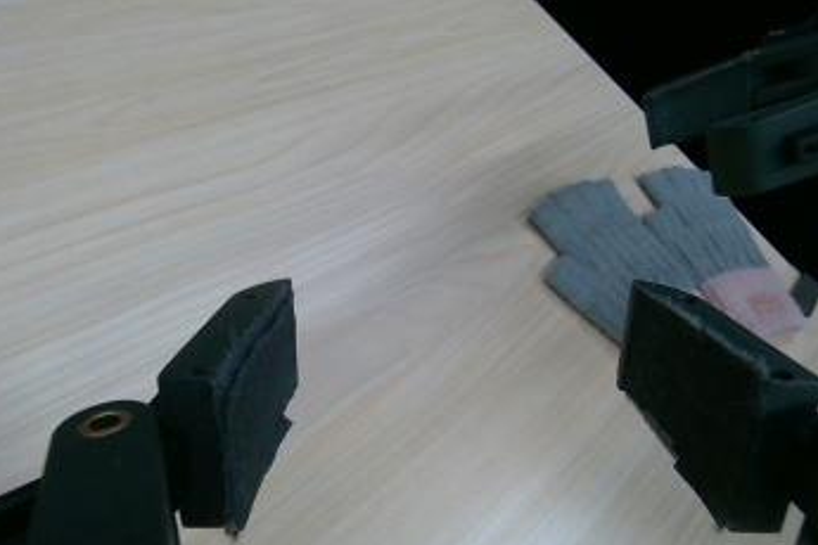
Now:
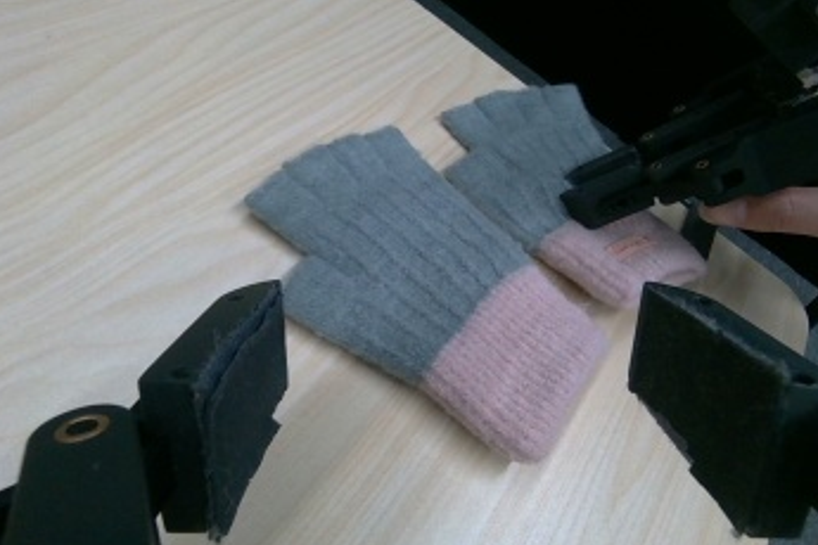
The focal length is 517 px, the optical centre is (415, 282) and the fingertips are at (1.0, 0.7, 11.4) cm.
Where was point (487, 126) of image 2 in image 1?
[670, 189]
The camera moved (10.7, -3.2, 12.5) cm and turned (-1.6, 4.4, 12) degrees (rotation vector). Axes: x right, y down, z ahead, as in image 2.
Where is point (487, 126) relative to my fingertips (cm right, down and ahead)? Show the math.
Match in image 1: (670, 189)
Lens distortion: small
Without the rotation = (670, 189) rotated by (1.6, -4.4, -12) degrees = (599, 132)
Shift in x = 599 - 487 = 112 px
Pixels from centre = 599 - 415 = 184 px
Depth = (focal length * move right - pixels from centre * move ahead) / shift = (517 * 10.7 - 184 * 12.5) / 112 = (5531.9 - 2300) / 112 = 3231.9 / 112 = 28.9 cm
Right of the camera = (x - centre x) * depth / focal length = (487 - 415) * 28.9 / 517 = 4.0 cm
Down from the camera = (y - centre y) * depth / focal length = (126 - 282) * 28.9 / 517 = -8.7 cm
From the fingertips = (right, down, depth) - fingertips = (4.0, -8.7, 28.9) - (1.0, 0.7, 11.4) = (3.0, -9.4, 17.5) cm
Would the fingertips close on that exact spot? no
